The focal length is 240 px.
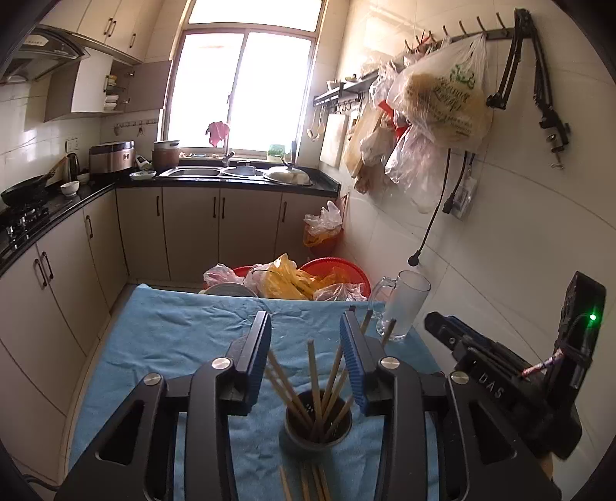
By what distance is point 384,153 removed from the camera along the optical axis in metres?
0.834

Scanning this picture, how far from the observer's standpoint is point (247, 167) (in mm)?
1545

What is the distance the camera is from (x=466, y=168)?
19.80 inches

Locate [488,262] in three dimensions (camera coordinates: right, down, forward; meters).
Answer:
(0.443, 0.013, 0.452)

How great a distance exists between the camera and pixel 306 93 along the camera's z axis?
60.77 inches

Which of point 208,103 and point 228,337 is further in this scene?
point 208,103

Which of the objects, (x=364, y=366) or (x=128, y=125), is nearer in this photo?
(x=364, y=366)

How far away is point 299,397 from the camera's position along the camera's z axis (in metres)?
0.259

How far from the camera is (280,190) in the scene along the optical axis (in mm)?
1363

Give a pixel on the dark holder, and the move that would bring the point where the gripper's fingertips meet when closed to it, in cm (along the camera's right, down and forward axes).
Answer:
(318, 424), offset (1.5, 18.0, 11.9)

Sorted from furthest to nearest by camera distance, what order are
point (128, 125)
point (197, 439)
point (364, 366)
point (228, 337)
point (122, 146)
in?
point (128, 125)
point (122, 146)
point (228, 337)
point (364, 366)
point (197, 439)

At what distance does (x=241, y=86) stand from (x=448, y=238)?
1.857 m

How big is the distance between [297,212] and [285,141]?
0.791m

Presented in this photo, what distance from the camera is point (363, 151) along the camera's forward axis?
34.15 inches

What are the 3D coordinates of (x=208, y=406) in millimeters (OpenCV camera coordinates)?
(-31, 47, 59)

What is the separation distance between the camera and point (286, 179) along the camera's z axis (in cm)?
143.3

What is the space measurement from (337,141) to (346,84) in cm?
43.7

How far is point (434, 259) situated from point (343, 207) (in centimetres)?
76.2
